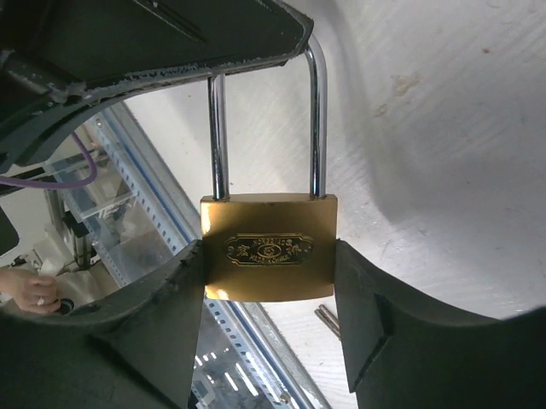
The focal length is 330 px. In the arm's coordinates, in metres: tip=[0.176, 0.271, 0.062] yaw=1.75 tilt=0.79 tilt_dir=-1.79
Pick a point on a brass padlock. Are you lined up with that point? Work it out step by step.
Brass padlock: at (270, 242)
Going straight down, the gripper lands at: (271, 246)
Offset right in the image ~ 0.007 m
Offset up in the image ~ 0.010 m
Image right, in the arm's axes = (cos(yaw), sin(yaw)) = (cos(1.75), sin(1.75)) = (-0.178, 0.984)
Image up, in the arm's axes = (-sin(yaw), cos(yaw)) = (-0.984, -0.178)
Move = offset right * image right + offset up * image up = 0.007 * (-0.178, 0.984) + 0.010 * (-0.984, -0.178) = (-0.011, 0.005) m
Goal = tip + move = (0.176, 0.271) + (-0.011, 0.005) = (0.165, 0.276) m
Length of the move = sqrt((-0.011)**2 + 0.005**2) = 0.012 m
Lined up (within 0.02 m)? 0.012 < 0.02, so yes
